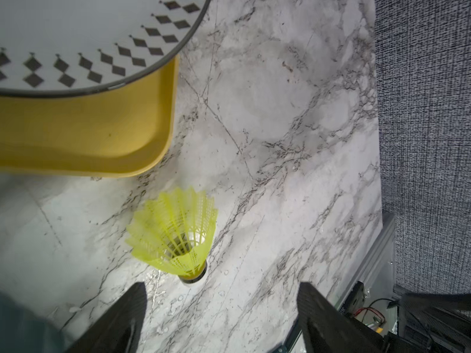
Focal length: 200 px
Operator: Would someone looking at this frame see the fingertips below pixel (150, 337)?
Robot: no
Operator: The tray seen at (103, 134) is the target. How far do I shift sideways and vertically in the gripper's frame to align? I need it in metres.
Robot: 0.074 metres left, 0.055 metres up
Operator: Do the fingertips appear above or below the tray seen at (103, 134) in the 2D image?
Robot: below
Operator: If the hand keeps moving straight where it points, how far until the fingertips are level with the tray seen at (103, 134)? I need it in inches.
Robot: around 2.6 inches
